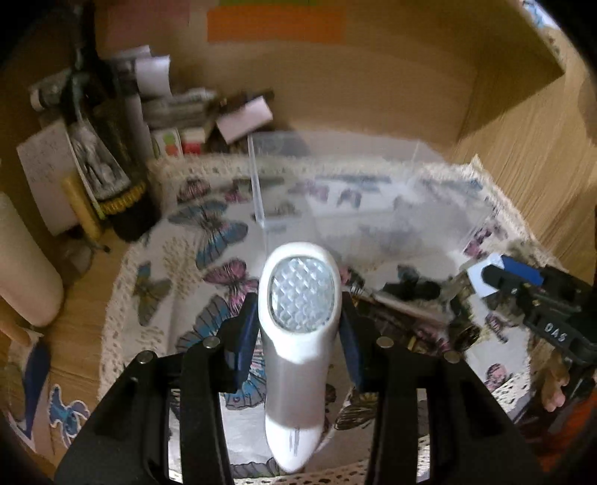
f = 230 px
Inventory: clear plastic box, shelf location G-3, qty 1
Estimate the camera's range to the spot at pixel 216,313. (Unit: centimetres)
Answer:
17.5
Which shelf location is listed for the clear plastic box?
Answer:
G-3
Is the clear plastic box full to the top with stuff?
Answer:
No, it isn't.
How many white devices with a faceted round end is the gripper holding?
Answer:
Just one.
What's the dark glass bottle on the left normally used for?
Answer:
It's normally used for holding and pouring a drink.
